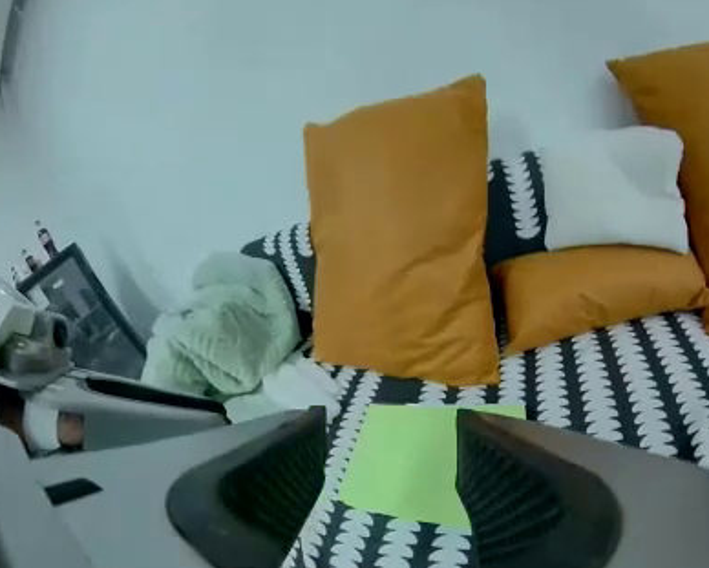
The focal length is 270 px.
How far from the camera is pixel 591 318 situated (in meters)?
0.350

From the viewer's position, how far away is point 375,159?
0.419 metres

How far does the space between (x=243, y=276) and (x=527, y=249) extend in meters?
0.699

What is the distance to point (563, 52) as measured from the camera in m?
0.330

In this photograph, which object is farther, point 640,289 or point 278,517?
point 640,289

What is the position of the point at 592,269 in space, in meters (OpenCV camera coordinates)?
(0.375, -0.022, 0.343)

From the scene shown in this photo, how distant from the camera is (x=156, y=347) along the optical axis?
575 mm

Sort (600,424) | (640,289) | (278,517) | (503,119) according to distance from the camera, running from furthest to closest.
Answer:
1. (503,119)
2. (640,289)
3. (600,424)
4. (278,517)

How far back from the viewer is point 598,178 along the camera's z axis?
12.54 inches

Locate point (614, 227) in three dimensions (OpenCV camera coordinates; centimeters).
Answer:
(40.1, -8.8, 31.5)

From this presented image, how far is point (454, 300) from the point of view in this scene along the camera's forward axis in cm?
39.8

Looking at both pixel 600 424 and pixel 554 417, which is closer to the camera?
pixel 600 424

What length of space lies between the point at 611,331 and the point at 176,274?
1540 mm

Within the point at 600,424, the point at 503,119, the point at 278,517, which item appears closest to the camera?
the point at 278,517

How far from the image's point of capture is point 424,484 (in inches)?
12.30

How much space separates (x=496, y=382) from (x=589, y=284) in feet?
0.723

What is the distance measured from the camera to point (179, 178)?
85.3 cm

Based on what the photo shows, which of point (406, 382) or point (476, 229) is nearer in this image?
point (476, 229)

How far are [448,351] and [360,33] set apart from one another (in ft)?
2.096

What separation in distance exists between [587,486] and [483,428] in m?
0.043

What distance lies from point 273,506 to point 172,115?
1038mm

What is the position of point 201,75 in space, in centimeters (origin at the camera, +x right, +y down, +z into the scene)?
(-43.6, -56.7, 61.5)

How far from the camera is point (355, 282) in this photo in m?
0.460
